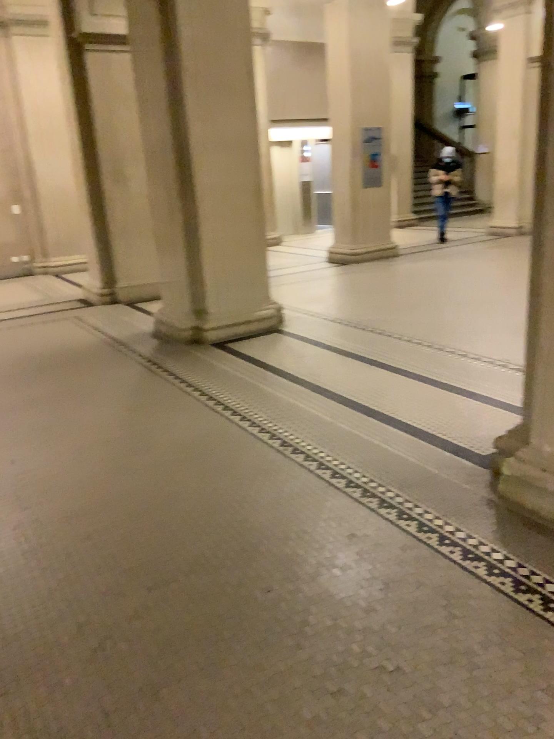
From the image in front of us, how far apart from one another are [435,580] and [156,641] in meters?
1.04

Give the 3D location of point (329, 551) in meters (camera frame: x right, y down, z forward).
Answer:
(0.22, 0.79, 2.55)

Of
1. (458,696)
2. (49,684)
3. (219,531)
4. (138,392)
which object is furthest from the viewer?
(138,392)

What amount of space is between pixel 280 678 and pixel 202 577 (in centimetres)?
61

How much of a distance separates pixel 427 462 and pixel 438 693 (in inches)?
60.1

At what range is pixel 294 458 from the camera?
340cm

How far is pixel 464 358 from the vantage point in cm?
478

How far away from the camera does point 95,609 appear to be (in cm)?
229

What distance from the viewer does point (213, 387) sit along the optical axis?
182 inches

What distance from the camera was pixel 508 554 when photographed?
2436mm

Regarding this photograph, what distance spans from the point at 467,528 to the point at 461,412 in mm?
1298

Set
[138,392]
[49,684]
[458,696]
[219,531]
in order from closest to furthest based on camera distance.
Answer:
[458,696]
[49,684]
[219,531]
[138,392]

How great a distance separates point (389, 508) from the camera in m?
2.84

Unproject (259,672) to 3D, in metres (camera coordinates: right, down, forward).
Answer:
(-0.05, 0.98, 1.95)

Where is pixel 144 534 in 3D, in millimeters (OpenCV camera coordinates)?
(-587, 771, 2756)

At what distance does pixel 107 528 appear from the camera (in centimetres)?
282

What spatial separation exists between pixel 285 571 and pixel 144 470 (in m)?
1.22

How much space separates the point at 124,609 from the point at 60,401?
2522 mm

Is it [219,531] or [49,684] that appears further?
[219,531]

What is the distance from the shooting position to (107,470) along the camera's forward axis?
3.40 metres

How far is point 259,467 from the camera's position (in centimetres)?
333

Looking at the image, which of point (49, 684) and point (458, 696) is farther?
point (49, 684)
